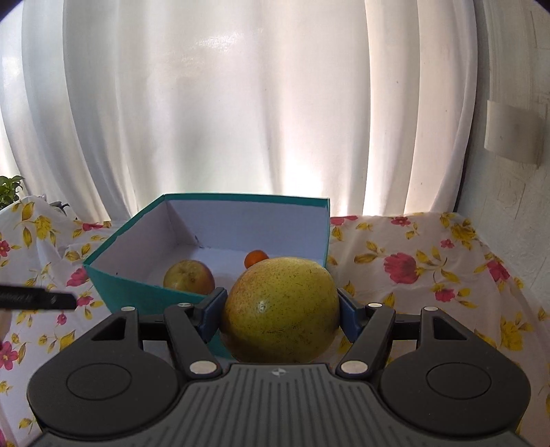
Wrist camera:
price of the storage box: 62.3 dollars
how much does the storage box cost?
the storage box costs 62.3 dollars.

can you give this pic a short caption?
gripper with a round fruit near an open box

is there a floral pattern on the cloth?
yes, the cloth is printed with flowers and leaves.

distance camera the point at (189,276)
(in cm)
Estimated at 31 cm.

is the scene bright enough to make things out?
yes, it's brightly lit and easy to make out.

